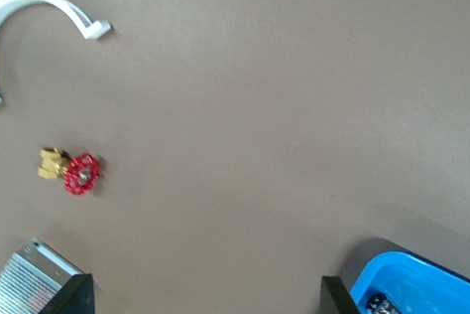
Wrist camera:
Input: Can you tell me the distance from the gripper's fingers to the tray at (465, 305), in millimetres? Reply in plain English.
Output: approx 440 mm
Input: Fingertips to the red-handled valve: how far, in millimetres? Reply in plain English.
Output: It measures 334 mm.
